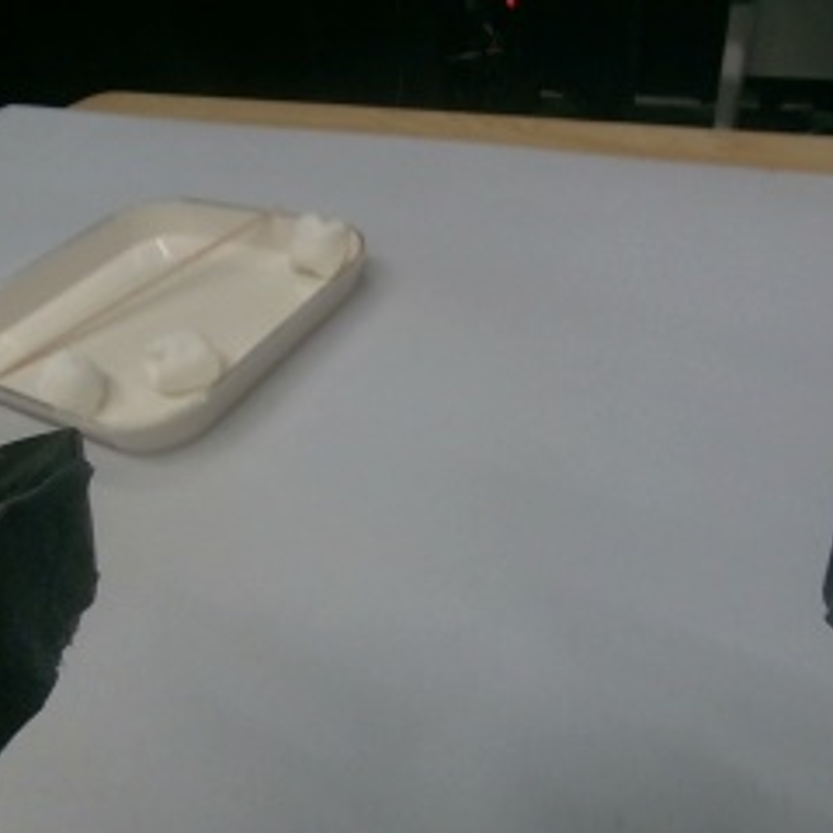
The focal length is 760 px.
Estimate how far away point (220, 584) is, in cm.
21.5
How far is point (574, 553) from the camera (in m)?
0.207
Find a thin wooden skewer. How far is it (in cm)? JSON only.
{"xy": [109, 314], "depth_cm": 34.0}
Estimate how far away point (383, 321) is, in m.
0.307
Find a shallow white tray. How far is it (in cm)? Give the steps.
Position in the image: (185, 289)
Opposite edges: (14, 408), (327, 222)
Apparent size = sqrt((327 - 14)^2 + (408 - 222)^2) = 364 px
True size ≈ 15.3 cm
Distance from the camera = focal length * true size / apparent size = 760 * 15.3 / 364 = 31.9 cm
